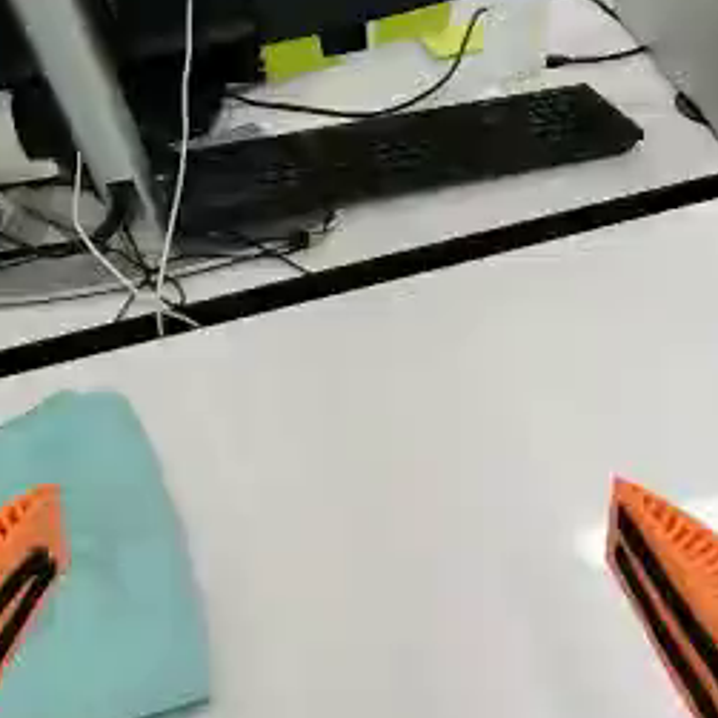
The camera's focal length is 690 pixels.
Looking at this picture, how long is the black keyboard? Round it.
Around 41 centimetres.
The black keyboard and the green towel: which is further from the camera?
The black keyboard.
